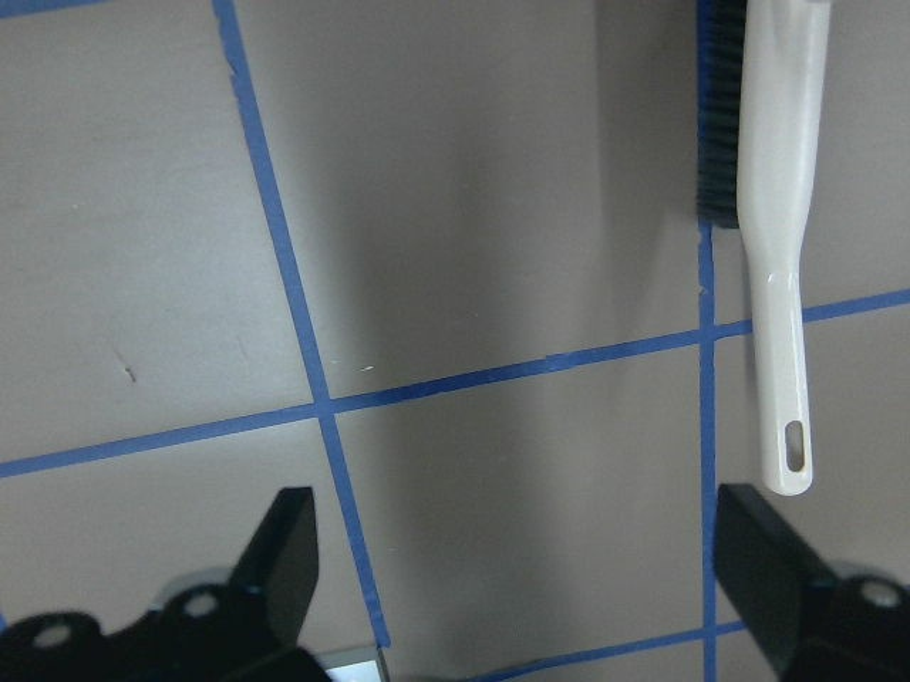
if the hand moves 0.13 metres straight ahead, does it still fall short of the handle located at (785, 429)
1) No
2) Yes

2)

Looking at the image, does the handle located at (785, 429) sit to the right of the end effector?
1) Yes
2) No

1)

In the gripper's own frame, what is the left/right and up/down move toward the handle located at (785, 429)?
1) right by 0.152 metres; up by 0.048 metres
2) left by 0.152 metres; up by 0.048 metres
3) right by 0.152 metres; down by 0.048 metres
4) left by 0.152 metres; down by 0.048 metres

3)

